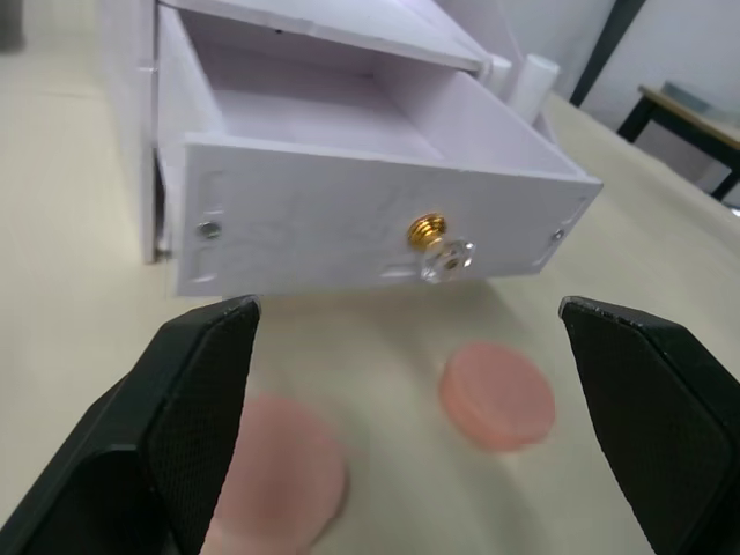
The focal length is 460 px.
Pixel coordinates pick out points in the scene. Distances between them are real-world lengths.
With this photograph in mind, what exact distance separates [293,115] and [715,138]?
1176 millimetres

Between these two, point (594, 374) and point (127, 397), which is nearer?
point (127, 397)

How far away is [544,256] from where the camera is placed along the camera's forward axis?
7.63 inches

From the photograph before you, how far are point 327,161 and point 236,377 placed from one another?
0.190 feet

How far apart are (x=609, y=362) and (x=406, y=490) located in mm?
112

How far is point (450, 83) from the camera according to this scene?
0.757 feet

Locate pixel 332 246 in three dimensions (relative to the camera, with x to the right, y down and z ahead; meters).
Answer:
(-0.011, -0.008, 0.137)

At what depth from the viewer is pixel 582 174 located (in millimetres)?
177

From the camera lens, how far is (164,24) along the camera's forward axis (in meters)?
0.149

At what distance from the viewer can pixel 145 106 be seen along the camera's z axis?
168 millimetres

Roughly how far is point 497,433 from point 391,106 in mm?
183

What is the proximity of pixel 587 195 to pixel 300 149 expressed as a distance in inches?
4.75

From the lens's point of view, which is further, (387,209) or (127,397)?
(387,209)

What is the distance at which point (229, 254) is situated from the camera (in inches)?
4.90

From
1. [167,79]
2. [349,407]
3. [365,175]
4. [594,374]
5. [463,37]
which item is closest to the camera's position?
[594,374]

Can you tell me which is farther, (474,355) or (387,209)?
(474,355)

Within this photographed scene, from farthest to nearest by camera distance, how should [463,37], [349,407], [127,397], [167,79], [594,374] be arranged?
[463,37] > [349,407] > [167,79] > [594,374] > [127,397]

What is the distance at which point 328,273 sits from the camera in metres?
0.145

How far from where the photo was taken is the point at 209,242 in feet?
0.391

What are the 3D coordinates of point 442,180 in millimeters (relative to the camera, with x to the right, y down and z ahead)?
(22, -28, 136)

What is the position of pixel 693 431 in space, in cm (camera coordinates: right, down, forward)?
(4.5, 2.2, 6.2)

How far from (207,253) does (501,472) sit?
14.8 cm

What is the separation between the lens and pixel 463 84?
0.738ft
